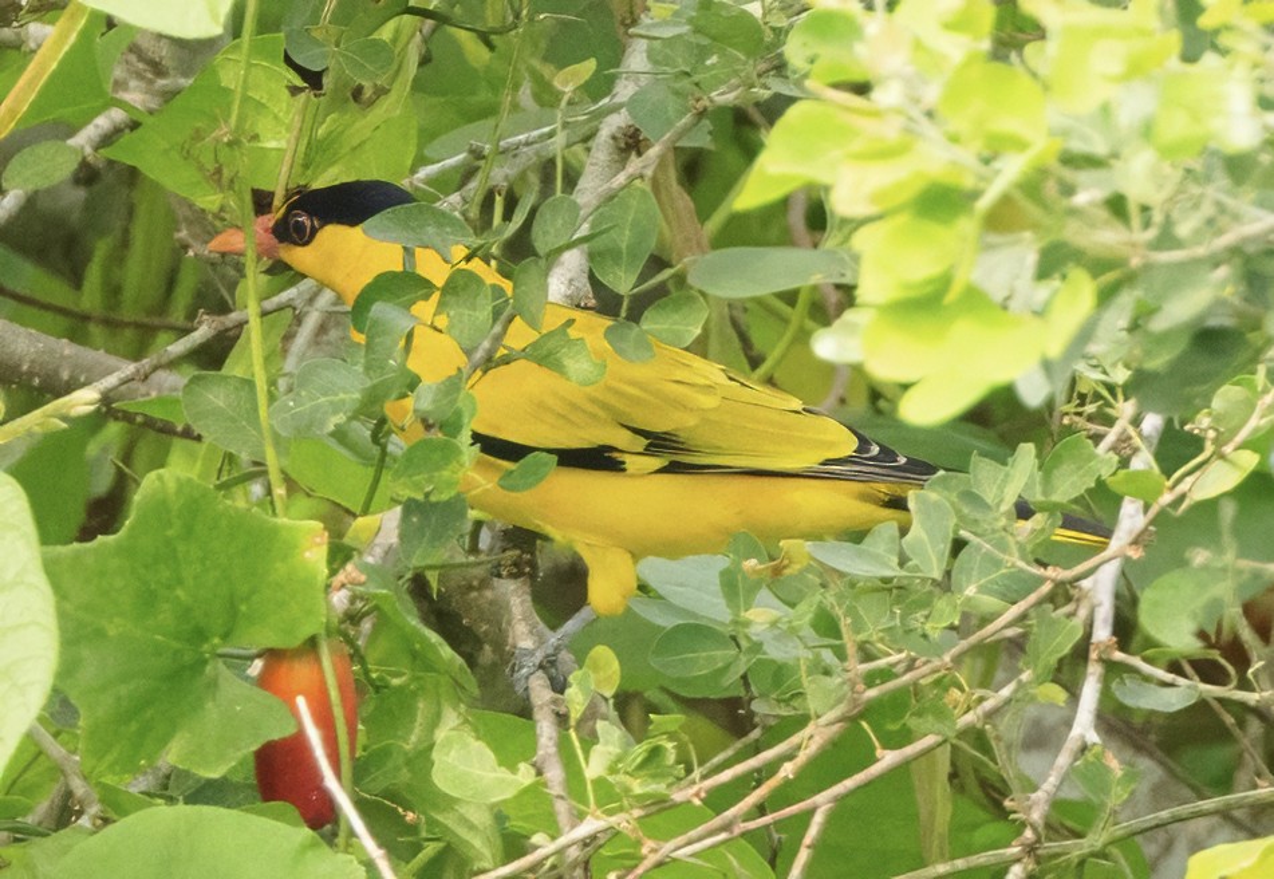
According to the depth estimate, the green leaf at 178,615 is 0.596 m from the camera.
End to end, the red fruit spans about 0.046 m.
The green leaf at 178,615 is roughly 0.075 m across.
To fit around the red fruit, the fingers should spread 0.025 m.
